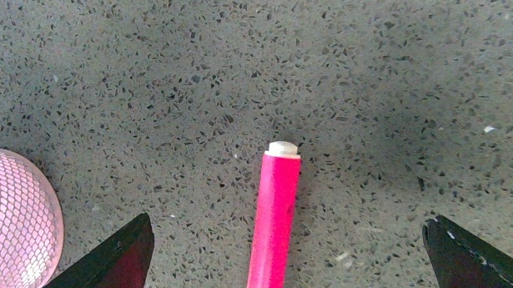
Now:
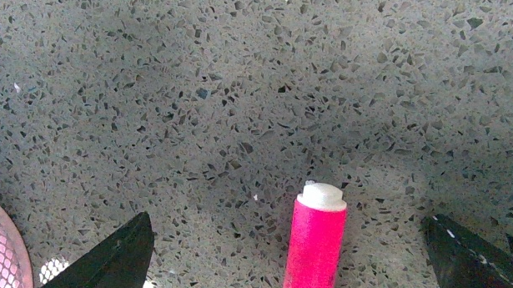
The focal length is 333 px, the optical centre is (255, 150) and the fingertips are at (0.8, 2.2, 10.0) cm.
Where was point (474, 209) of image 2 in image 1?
[394, 160]
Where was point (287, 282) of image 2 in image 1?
[257, 218]
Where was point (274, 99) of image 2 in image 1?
[248, 82]
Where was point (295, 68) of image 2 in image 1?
[264, 59]
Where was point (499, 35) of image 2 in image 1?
[405, 34]
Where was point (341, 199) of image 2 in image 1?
[297, 152]
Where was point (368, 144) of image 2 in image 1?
[317, 113]
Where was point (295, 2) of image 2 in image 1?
[263, 11]
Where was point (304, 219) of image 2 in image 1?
[269, 167]
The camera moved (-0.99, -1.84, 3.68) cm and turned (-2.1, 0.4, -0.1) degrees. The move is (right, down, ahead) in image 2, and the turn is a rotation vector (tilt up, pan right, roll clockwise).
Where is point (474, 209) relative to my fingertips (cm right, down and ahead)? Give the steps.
Match in image 1: (394, 160)
Lens distortion: small
Without the rotation = (394, 160) rotated by (2.1, -0.4, 0.1) degrees = (391, 148)
Shift in x = 391 - 474 = -83 px
Pixels from centre = 391 - 255 = 136 px
Depth = (focal length * move right - pixels from centre * move ahead) / shift = (333 * (-0.99) - 136 * 3.68) / (-83) = (-329.67 - 500.48) / (-83) = -830.15 / (-83) = 10.0 cm
Right of the camera = (x - centre x) * depth / focal length = (474 - 255) * 10.0 / 333 = 6.6 cm
Down from the camera = (y - centre y) * depth / focal length = (209 - 150) * 10.0 / 333 = 1.8 cm
From the fingertips = (right, down, depth) - fingertips = (6.6, 1.8, 10.0) - (0.8, 2.2, 10.0) = (5.8, -0.4, 0.0) cm
Would closing now pinch that exact spot? no
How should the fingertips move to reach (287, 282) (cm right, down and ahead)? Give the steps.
Match in image 1: (257, 218)
Lens distortion: small
Without the rotation = (257, 218) rotated by (2.1, -0.4, 0.1) degrees = (255, 205)
Shift in y = 205 - 282 = -77 px
Pixels from centre = 205 - 150 = 55 px
Depth = (focal length * move down - pixels from centre * move ahead) / shift = (333 * (-1.84) - 55 * 3.68) / (-77) = (-612.72 - 202.4) / (-77) = -815.12 / (-77) = 10.6 cm
Right of the camera = (x - centre x) * depth / focal length = (287 - 255) * 10.6 / 333 = 1.0 cm
Down from the camera = (y - centre y) * depth / focal length = (282 - 150) * 10.6 / 333 = 4.2 cm
From the fingertips = (right, down, depth) - fingertips = (1.0, 4.2, 10.6) - (0.8, 2.2, 10.0) = (0.2, 2.0, 0.6) cm
Would closing now pinch that exact spot? no
